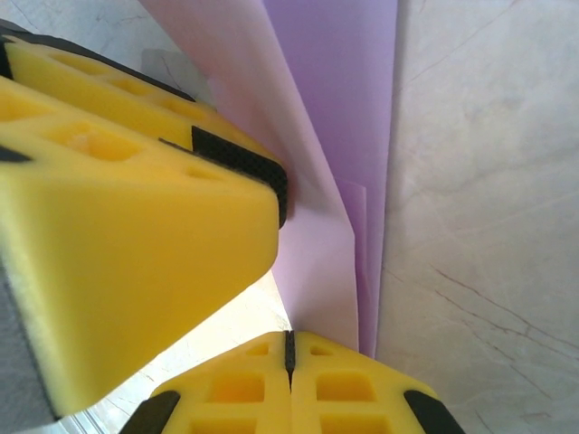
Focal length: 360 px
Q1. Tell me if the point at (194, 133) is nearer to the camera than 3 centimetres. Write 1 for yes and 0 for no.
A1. 0

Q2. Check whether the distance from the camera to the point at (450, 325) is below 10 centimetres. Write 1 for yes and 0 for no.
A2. 1

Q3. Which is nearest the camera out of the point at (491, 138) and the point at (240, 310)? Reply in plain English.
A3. Looks like the point at (491, 138).

